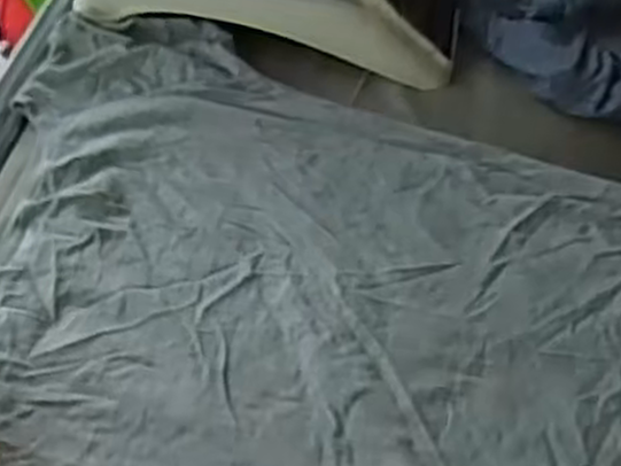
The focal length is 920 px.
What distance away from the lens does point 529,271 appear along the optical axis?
697 mm

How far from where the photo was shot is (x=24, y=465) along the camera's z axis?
1.839 feet

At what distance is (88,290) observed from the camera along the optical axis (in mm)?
635

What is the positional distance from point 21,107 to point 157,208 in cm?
15.0

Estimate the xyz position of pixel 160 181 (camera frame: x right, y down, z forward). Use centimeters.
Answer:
(-11.8, -4.0, 71.2)

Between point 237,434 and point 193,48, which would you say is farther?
point 193,48

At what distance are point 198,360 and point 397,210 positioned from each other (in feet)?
0.679

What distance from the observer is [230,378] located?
608mm

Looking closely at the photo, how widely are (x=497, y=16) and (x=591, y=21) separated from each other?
3.09 inches

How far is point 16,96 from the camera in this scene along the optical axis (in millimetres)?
739

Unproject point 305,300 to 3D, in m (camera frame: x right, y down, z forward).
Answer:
(-0.004, 0.048, 0.655)

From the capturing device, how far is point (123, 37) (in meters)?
0.772

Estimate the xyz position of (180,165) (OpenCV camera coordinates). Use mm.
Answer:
(-103, -53, 722)

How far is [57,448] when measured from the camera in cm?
56.8

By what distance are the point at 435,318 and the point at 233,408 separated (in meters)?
0.158

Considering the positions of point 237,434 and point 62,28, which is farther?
point 62,28

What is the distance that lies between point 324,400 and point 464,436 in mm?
93

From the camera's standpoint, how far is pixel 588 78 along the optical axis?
0.799 meters

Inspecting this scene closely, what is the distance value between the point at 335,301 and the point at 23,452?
0.237 m

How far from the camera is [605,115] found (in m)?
0.789

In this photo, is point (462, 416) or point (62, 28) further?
point (62, 28)
